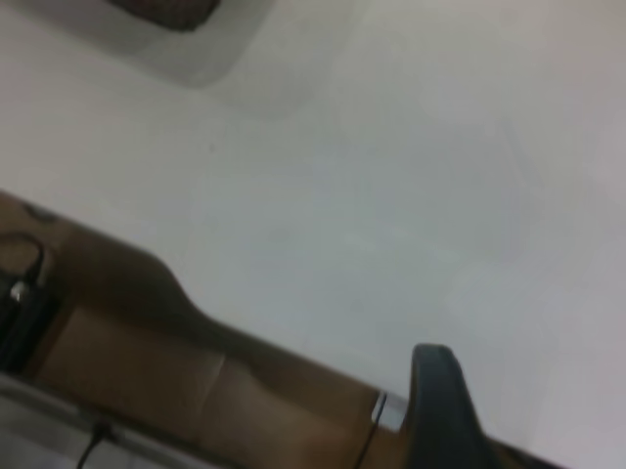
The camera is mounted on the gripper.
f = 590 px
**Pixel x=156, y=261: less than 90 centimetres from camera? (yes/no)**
Yes.

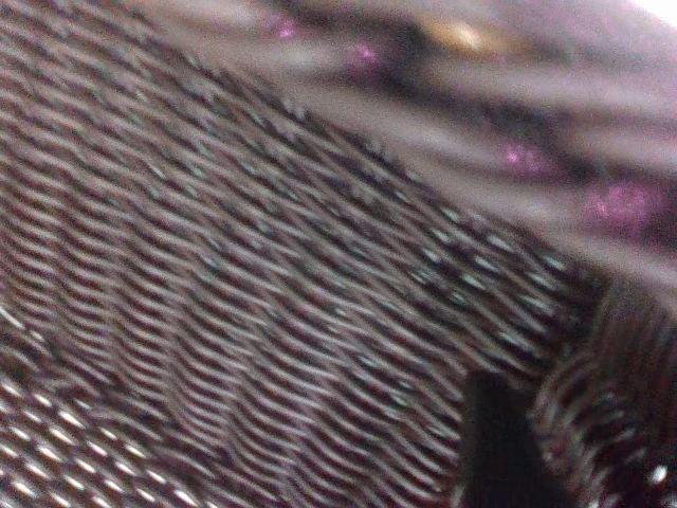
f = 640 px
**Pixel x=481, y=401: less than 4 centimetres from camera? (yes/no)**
No.

